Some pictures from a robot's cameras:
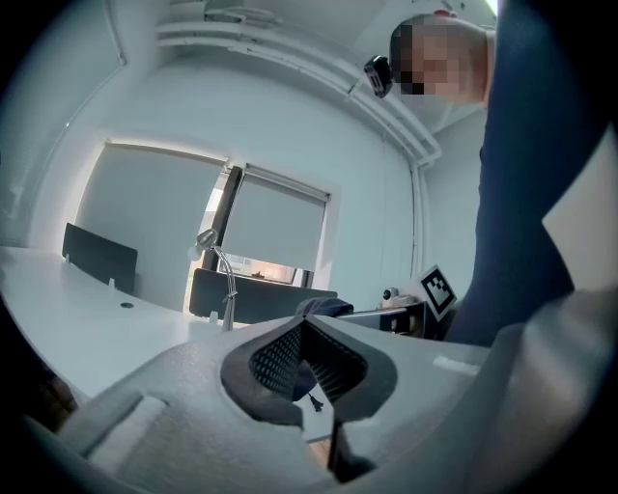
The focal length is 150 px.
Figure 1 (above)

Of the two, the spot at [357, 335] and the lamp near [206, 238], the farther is the lamp near [206, 238].
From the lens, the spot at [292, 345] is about 8.6 cm away.
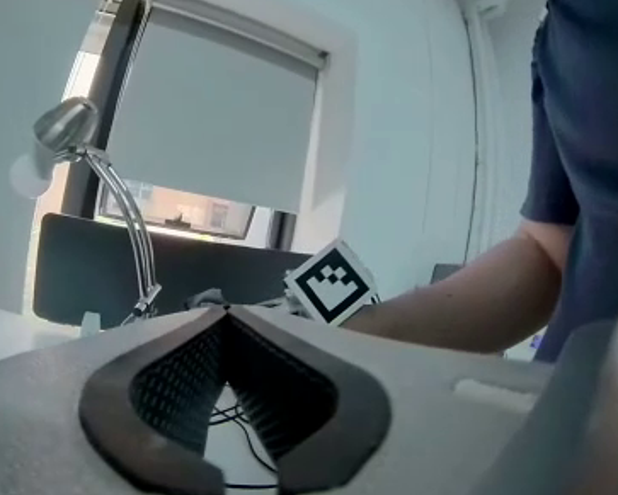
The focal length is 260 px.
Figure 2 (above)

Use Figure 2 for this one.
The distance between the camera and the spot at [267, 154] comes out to 83.4 cm.
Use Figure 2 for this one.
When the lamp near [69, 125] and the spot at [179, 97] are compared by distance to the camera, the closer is the lamp near [69, 125].
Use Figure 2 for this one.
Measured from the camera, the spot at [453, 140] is 122.6 cm away.
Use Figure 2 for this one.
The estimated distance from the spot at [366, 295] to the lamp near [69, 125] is 32.1 cm.
